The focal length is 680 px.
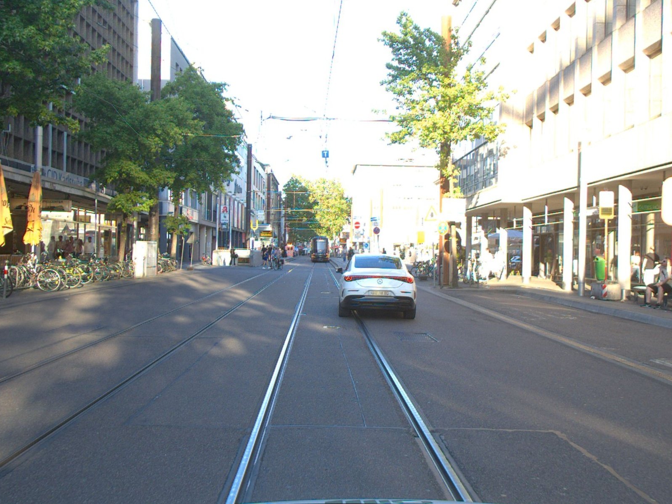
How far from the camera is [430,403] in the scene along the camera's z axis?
698cm

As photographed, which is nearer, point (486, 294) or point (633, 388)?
point (633, 388)

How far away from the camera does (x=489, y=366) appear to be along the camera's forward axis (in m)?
9.37

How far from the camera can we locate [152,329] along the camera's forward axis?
1326cm

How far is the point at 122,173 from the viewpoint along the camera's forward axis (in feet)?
101

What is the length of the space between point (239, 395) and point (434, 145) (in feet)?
72.5

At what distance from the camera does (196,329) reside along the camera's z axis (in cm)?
1343

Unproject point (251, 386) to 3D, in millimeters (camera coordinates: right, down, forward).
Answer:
(-959, 1455, 7721)

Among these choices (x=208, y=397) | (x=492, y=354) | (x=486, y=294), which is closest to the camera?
(x=208, y=397)

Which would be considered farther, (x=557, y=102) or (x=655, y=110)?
(x=557, y=102)

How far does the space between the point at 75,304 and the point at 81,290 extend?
4.92 meters

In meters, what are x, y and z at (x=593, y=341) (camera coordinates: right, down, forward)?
(4.90, 1.63, 12.88)

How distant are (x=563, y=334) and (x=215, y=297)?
38.7 ft

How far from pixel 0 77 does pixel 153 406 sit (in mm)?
12511

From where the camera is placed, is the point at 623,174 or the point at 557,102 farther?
the point at 557,102

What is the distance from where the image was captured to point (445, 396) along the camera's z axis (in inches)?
289

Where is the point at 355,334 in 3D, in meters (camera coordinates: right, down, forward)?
(0.36, 1.46, 12.60)

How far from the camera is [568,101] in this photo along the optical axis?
27.5 metres

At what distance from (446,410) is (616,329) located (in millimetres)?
9153

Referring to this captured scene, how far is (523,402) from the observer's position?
714cm

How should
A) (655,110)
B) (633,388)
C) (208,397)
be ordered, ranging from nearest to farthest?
(208,397) → (633,388) → (655,110)

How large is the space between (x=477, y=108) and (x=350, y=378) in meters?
25.0

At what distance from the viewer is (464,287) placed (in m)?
30.7
